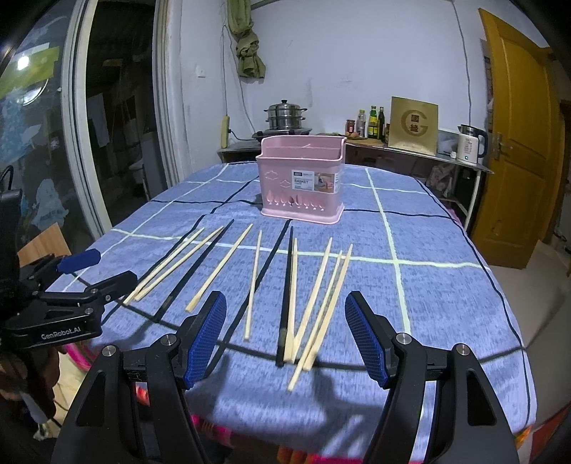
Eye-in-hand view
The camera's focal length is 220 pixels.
- How far back from the lens is pixel <335, 375>?
A) 10 inches
B) 6 inches
C) 4 inches
- B
- How far away from the viewer does pixel <417, 310> sit?
A) 4 inches
B) 8 inches
C) 23 inches
D) 13 inches
- B
- If you measured straight from pixel <387, 332> to the printed label located at <314, 182> with a ruler, what would you get?
A) 12 inches
B) 7 inches
- A
- Next: depth of pixel <278, 92> minus depth of pixel <319, 167>.
A) 32 inches
B) 68 inches
C) 22 inches
D) 47 inches
- D
- What distance separates pixel <352, 120> from the camera?
A) 56 inches
B) 93 inches
C) 21 inches
D) 34 inches
- A
- From the camera's point of view, which is nearer: the printed label located at <314, 182> or pixel <242, 72>?
A) pixel <242, 72>
B) the printed label located at <314, 182>
- B
- Please report the distance between the lens and pixel <387, 332>.
A) 1 inch
B) 2 inches
C) 3 inches
- C
